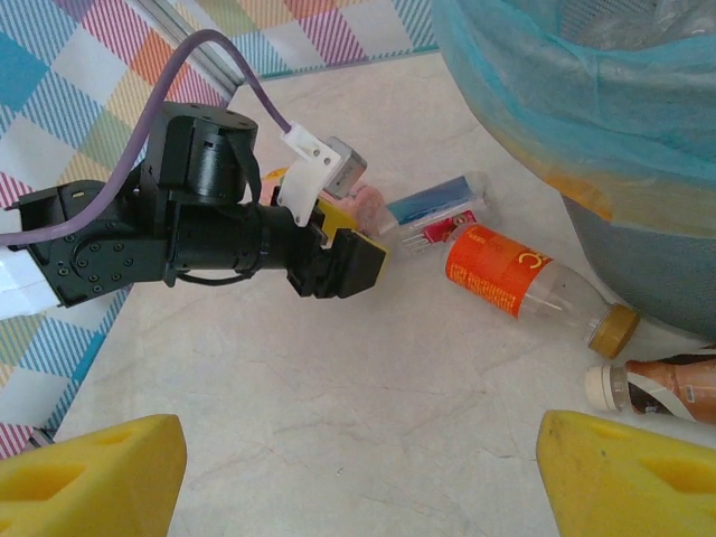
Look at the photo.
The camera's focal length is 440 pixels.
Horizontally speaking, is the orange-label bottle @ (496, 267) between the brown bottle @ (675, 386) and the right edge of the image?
no
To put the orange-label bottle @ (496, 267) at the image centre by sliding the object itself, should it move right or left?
left
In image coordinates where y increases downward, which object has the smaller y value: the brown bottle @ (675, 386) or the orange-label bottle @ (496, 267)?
the orange-label bottle
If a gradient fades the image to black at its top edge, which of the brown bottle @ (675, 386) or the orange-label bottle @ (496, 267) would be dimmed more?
the orange-label bottle
